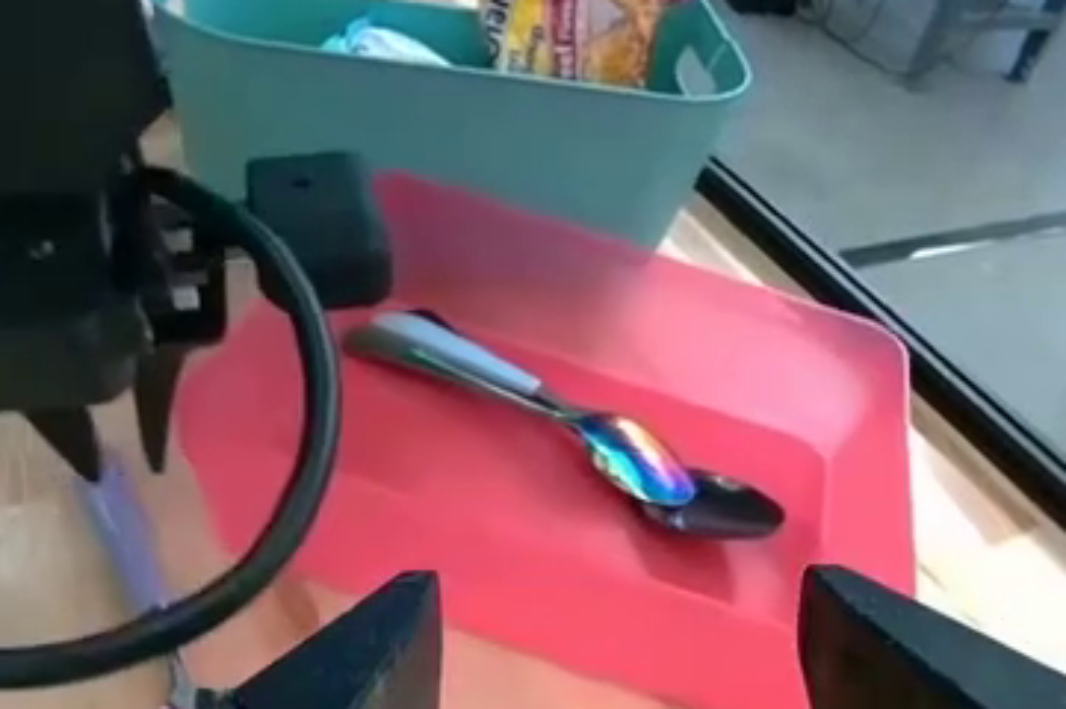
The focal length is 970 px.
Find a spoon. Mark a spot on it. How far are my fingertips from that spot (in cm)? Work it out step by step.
Where the fingertips would meet: pixel (648, 622), depth: about 10.9 cm
Spoon: pixel (695, 503), depth: about 39.0 cm
Ahead = object depth - fingertip depth = 39.0 - 10.9 = 28.1 cm
Right of the fingertips: about 4.6 cm
Down from the fingertips: about 0.0 cm
Straight-line distance = sqrt(ahead^2 + right^2 + down^2) = sqrt(28.1^2 + 4.6^2 + 0.0^2) = 28.5 cm
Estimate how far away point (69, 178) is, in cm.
17.7
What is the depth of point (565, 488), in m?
0.410
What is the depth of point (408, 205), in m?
0.430
